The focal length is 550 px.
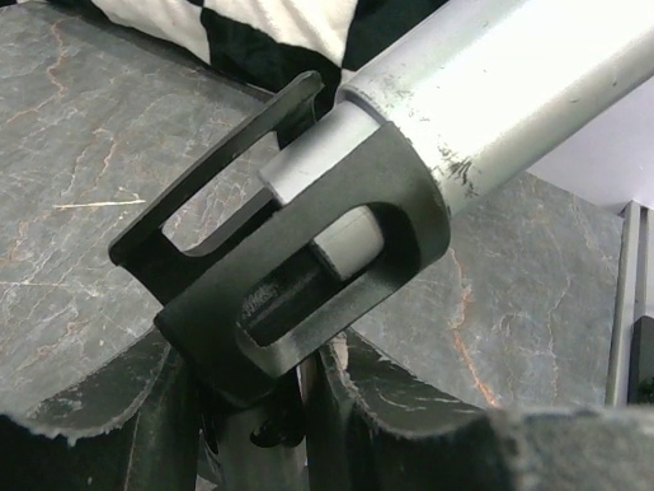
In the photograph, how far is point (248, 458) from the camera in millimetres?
113

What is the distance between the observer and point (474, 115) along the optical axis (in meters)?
0.086

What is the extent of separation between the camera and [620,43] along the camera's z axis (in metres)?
0.089

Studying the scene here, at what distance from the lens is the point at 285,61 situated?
0.519 meters

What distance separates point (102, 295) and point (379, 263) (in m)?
0.303

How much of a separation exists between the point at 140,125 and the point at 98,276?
0.629 feet

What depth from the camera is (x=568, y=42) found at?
0.088 metres

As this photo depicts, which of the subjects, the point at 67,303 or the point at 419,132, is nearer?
the point at 419,132

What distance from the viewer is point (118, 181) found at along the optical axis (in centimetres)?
43.0

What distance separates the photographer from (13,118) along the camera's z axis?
17.55 inches

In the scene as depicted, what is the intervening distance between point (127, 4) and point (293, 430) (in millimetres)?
552

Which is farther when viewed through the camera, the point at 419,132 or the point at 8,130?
the point at 8,130

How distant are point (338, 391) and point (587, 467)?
0.168 ft

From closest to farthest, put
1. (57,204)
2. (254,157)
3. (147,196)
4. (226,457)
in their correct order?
(226,457) < (57,204) < (147,196) < (254,157)

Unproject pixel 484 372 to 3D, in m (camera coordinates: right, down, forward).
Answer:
(0.110, 0.089, 0.406)

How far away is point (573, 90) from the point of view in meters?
0.089

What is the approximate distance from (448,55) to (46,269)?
33.8cm

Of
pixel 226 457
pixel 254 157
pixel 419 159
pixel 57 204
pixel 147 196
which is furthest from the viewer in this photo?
pixel 254 157

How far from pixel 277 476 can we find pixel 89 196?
1.148 ft

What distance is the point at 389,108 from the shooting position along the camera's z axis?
0.278 feet

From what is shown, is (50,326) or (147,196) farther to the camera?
(147,196)

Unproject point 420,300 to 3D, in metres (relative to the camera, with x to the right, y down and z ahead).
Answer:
(0.071, 0.043, 0.440)

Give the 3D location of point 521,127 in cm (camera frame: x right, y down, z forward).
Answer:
(3.0, -1.8, 8.8)
